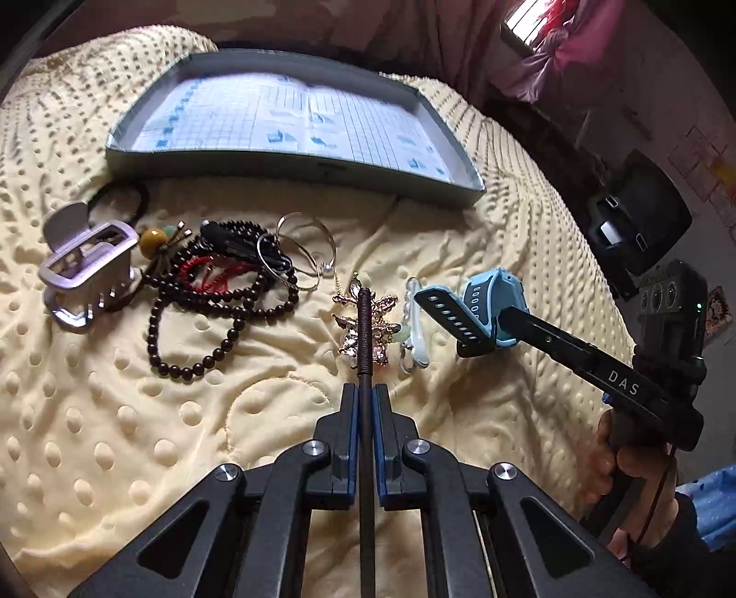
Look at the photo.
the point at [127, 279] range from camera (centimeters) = 11
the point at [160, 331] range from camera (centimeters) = 11
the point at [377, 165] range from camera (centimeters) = 20
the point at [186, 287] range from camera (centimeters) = 12
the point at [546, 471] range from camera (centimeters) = 17
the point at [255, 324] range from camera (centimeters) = 13
